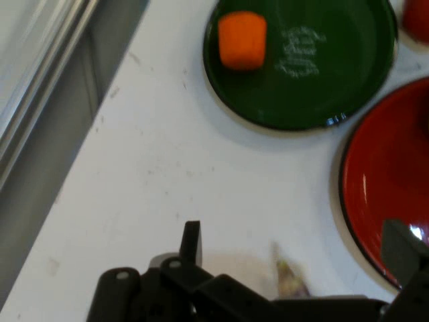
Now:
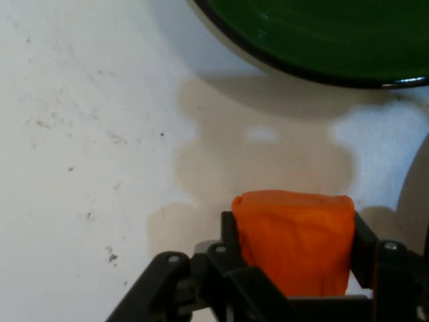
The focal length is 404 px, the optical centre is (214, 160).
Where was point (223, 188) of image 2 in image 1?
[246, 189]
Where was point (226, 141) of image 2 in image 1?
[245, 166]
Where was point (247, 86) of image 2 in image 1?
[252, 141]
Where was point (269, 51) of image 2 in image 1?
[260, 122]
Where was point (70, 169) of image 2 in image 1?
[166, 192]
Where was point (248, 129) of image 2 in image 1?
[254, 160]
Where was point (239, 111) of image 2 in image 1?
[249, 152]
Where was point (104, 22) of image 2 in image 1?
[180, 121]
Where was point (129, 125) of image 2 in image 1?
[195, 166]
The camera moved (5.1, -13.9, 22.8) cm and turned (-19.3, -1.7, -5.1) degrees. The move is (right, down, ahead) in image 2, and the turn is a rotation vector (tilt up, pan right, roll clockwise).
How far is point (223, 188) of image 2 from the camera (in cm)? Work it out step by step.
Same point in image 1: (246, 189)
Lens distortion: small
Without the rotation = (246, 189) rotated by (19.3, 1.7, 5.1) degrees = (263, 54)
Shift in y = 54 - 188 = -134 px
Pixels from centre = 54 - 160 = -106 px
Depth = (focal length * move down - pixels from centre * move ahead) / shift = (404 * (-13.9) - (-106) * 22.8) / (-134) = (-5615.6 - (-2416.8)) / (-134) = -3198.8 / (-134) = 23.9 cm
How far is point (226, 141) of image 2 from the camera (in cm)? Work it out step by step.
Same point in image 1: (245, 166)
Lens distortion: small
Without the rotation = (245, 166) rotated by (19.3, 1.7, 5.1) degrees = (265, 29)
Shift in y = 29 - 141 = -112 px
Pixels from centre = 29 - 160 = -131 px
Depth = (focal length * move down - pixels from centre * move ahead) / shift = (404 * (-13.9) - (-131) * 22.8) / (-112) = (-5615.6 - (-2986.8)) / (-112) = -2628.8 / (-112) = 23.5 cm
